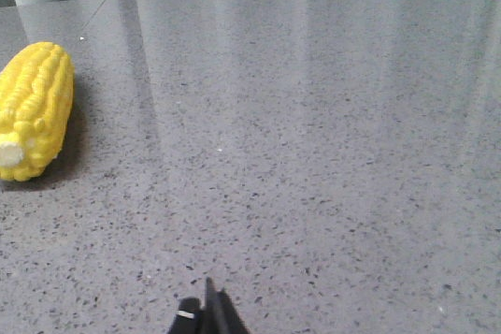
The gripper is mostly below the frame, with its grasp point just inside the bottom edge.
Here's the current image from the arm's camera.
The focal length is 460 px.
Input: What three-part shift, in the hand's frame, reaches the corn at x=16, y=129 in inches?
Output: 3.9 to the left, then 0.9 up, then 5.5 forward
